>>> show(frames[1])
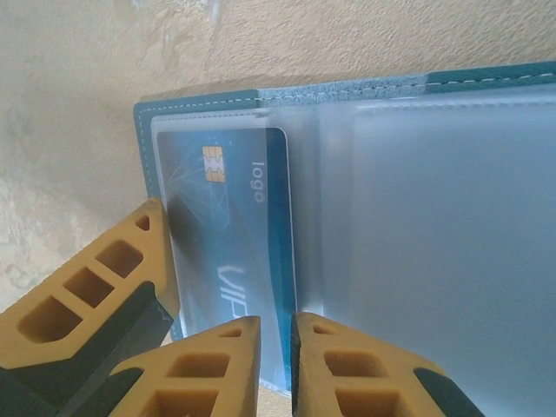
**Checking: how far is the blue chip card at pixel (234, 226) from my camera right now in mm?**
106mm.

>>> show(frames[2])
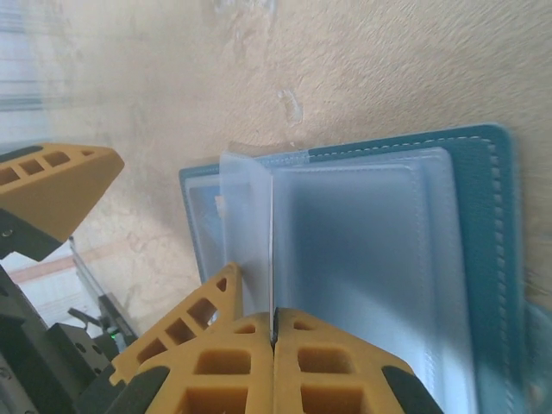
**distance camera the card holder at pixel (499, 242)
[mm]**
75mm.

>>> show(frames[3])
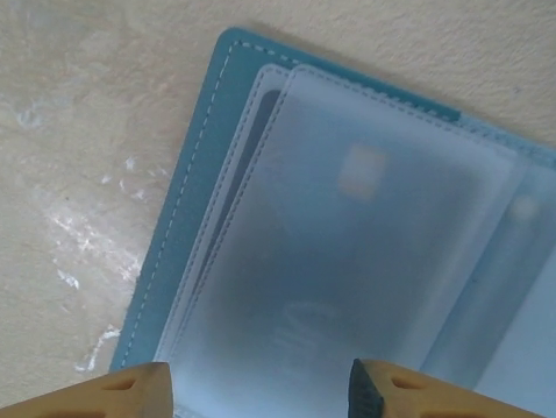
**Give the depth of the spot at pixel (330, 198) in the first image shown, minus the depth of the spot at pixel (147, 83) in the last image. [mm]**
-25mm.

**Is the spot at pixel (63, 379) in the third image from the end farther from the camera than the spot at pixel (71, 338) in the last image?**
No.

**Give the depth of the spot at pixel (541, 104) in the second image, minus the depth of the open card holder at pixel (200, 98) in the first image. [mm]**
-40mm.

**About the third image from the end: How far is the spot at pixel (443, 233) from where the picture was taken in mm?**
77mm.

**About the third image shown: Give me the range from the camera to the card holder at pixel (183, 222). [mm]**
116mm.

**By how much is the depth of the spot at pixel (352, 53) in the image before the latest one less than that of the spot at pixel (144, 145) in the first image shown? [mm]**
29mm.

